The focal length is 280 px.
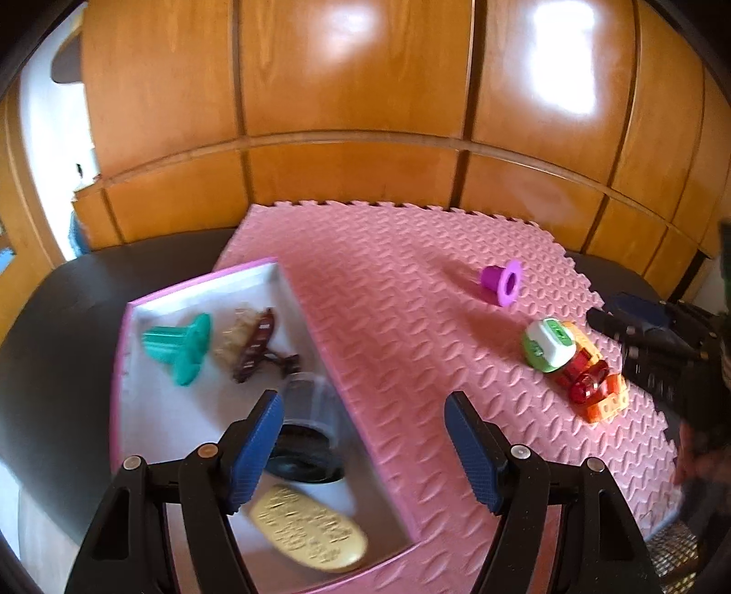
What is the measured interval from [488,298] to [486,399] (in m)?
0.139

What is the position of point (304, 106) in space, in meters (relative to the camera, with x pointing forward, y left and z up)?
(0.346, 0.095, 0.338)

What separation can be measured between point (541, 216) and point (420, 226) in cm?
30.5

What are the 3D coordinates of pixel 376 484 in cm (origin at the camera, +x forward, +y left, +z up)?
(17.1, -0.9, -11.4)

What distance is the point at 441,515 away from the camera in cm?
15.9

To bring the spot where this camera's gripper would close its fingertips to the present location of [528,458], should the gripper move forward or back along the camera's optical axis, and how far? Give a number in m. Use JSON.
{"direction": "back", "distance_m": 0.063}

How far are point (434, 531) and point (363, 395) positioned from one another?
0.408ft

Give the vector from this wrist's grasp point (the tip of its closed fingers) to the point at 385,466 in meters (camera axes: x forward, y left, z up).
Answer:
(0.055, -0.016, -0.073)

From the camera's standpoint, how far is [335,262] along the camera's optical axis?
0.347 m

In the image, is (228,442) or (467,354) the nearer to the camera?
(228,442)

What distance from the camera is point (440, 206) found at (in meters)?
0.486

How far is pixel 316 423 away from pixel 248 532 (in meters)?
0.098

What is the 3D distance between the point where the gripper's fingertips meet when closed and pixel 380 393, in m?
0.103

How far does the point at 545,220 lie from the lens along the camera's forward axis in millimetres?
491

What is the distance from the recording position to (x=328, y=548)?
11.9 centimetres

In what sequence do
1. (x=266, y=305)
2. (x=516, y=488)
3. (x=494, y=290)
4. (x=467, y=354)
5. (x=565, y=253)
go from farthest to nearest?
(x=565, y=253)
(x=494, y=290)
(x=266, y=305)
(x=467, y=354)
(x=516, y=488)

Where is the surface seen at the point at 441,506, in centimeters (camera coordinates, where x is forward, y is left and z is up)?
(16.4, -5.5, -13.4)

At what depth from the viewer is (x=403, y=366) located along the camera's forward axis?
24.8 cm

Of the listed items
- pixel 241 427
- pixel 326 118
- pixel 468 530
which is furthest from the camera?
pixel 326 118

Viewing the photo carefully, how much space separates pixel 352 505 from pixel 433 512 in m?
0.059

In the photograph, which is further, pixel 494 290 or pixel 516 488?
pixel 494 290

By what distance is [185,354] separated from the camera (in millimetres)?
198

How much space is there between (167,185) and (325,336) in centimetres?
47.7

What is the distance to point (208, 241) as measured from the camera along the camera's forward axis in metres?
0.437

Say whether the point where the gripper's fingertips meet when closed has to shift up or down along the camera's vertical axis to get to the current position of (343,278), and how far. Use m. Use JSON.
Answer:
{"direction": "up", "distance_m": 0.083}

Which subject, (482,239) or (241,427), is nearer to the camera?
(241,427)

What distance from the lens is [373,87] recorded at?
0.327 meters
